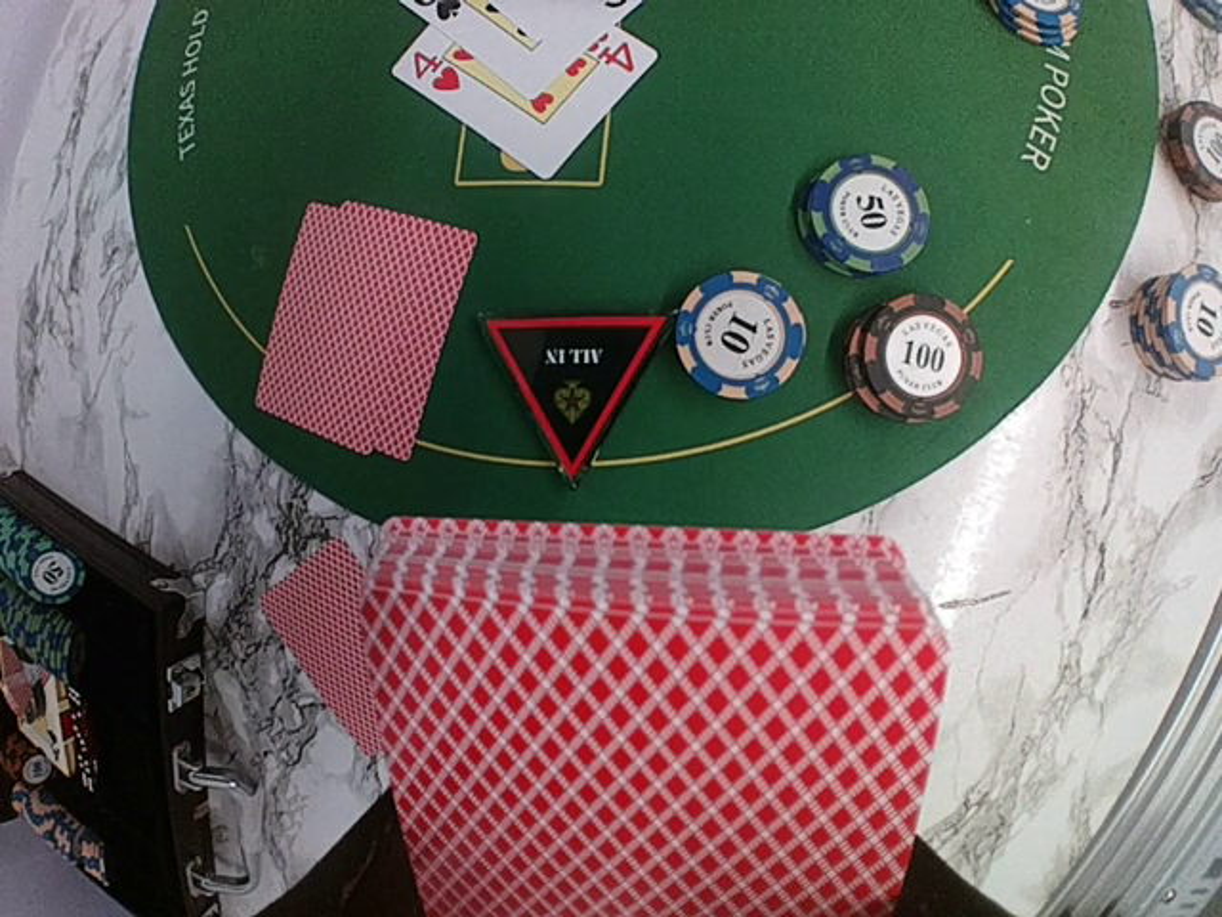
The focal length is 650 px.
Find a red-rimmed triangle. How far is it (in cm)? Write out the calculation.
Pixel: (575, 367)
Opposite edges: (575, 317), (578, 477)
Size in the image = sqrt((578 - 575)^2 + (477 - 317)^2) = 160 px
Real size: about 5.3 cm
Depth = focal length * real size / size in the image = 650 * 5.3 / 160 = 21.5 cm
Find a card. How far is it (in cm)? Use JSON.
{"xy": [541, 144], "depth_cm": 20.8}
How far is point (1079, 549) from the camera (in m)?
0.20
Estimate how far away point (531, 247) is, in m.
0.21
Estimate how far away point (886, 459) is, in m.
0.20
